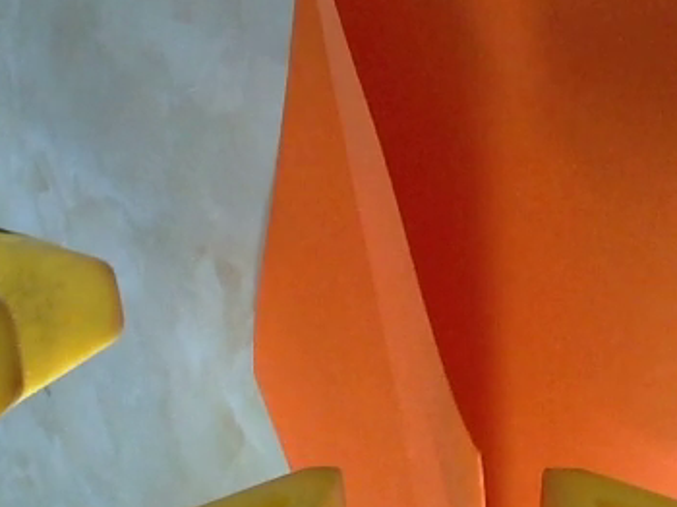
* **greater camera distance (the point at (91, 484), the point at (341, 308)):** the point at (91, 484)
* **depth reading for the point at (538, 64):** 111mm
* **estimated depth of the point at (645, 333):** 105mm
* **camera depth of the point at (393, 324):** 141mm
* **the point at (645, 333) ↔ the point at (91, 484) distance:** 193mm
